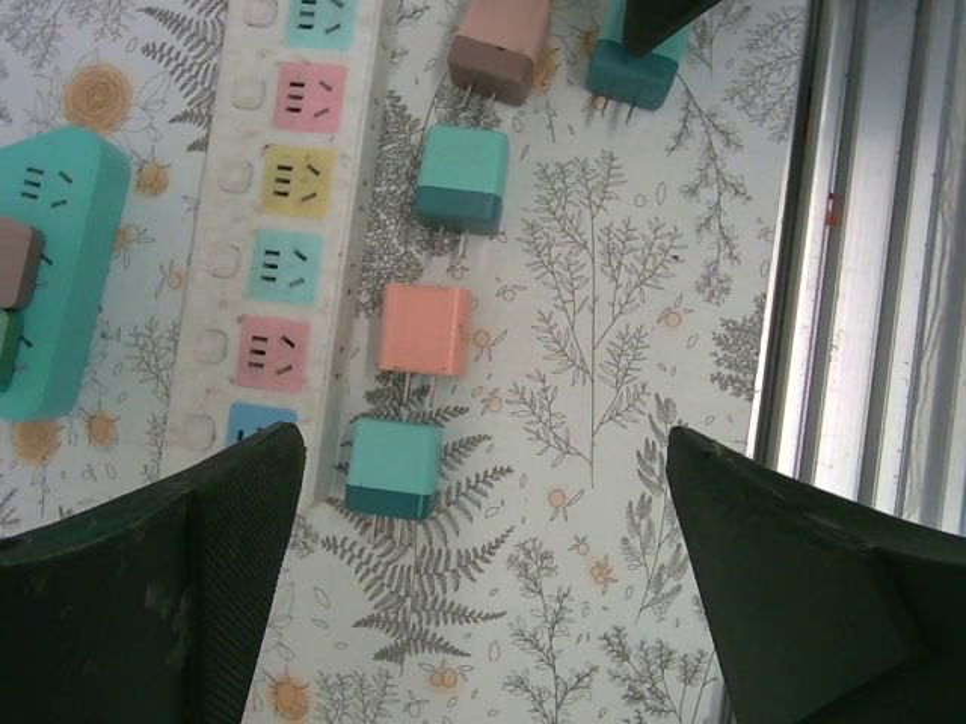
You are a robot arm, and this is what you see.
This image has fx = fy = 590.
### If a flashlight at the teal charger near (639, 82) were aimed straight at the teal power strip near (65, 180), which way across the photo would its beam point, left or right?
left

### Scanning the image like a line of Arabic text, which would you come to first, the teal charger or the teal power strip?
the teal charger

